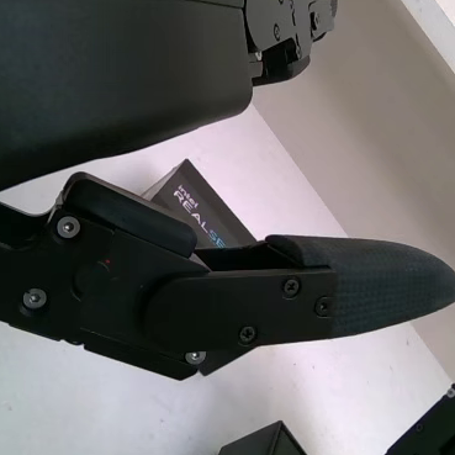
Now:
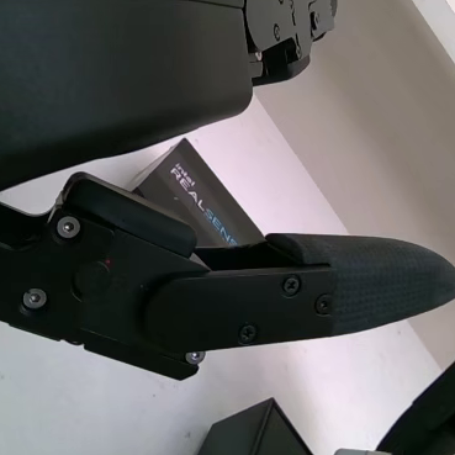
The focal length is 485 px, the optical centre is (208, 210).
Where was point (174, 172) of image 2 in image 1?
[177, 194]
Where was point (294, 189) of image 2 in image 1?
[297, 201]
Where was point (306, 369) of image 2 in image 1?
[315, 386]
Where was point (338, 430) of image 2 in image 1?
[347, 448]
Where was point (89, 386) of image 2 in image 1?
[96, 414]
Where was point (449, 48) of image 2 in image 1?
[448, 57]
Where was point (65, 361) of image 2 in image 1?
[73, 390]
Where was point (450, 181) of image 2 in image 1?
[454, 189]
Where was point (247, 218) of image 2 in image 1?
[249, 235]
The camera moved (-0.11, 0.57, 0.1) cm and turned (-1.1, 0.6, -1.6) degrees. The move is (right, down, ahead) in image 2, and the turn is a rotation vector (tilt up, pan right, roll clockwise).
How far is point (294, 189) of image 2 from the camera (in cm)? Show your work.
Same point in image 1: (297, 201)
Lens distortion: small
Without the rotation = (297, 201) rotated by (1.1, -0.6, 1.6) degrees = (292, 194)
Parallax in y = 194 - 189 = 5 px, too small to triangulate
Depth by eye ≈ 50.5 cm
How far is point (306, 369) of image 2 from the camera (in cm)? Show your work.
Same point in image 1: (315, 386)
Lens distortion: small
Without the rotation = (315, 386) rotated by (1.1, -0.6, 1.6) degrees = (304, 378)
Parallax in y = 378 - 369 = 9 px, too small to triangulate
Depth by eye ≈ 30.6 cm
